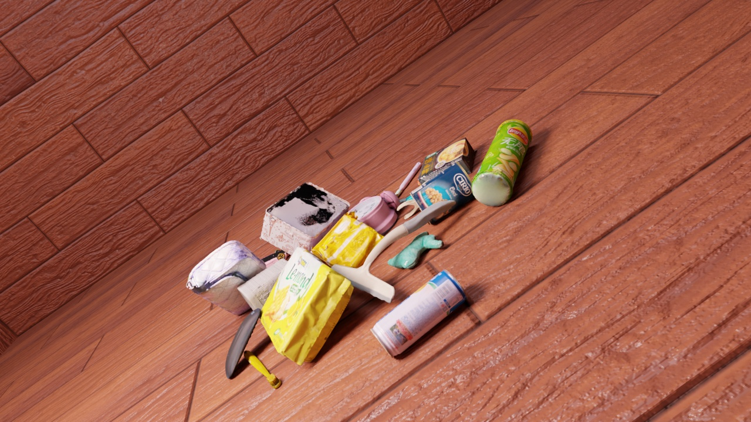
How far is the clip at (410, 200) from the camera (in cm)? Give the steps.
Edge pixels: (397, 211), (422, 186)
True span across the view ≈ 7.3 cm
Span in the image = sqrt((422 - 397)^2 + (211 - 186)^2) = 35 px
Focal length ≈ 540 px
Depth = focal length * true span / span in the image = 540 * 7.3 / 35 = 112.6 cm
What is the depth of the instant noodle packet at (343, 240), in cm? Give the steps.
Edge pixels: (362, 222), (329, 265)
True span across the view ≈ 10.8 cm
Span in the image = sqrt((362 - 329)^2 + (265 - 222)^2) = 54 px
Depth = focal length * true span / span in the image = 540 * 10.8 / 54 = 108.0 cm
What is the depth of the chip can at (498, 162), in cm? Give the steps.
Edge pixels: (516, 119), (485, 205)
True span across the view ≈ 16.9 cm
Span in the image = sqrt((516 - 485)^2 + (205 - 119)^2) = 91 px
Depth = focal length * true span / span in the image = 540 * 16.9 / 91 = 100.3 cm
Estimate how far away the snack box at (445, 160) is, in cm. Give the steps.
Edge pixels: (422, 166), (475, 153)
True span across the view ≈ 12.2 cm
Span in the image = sqrt((475 - 422)^2 + (166 - 153)^2) = 55 px
Depth = focal length * true span / span in the image = 540 * 12.2 / 55 = 119.8 cm
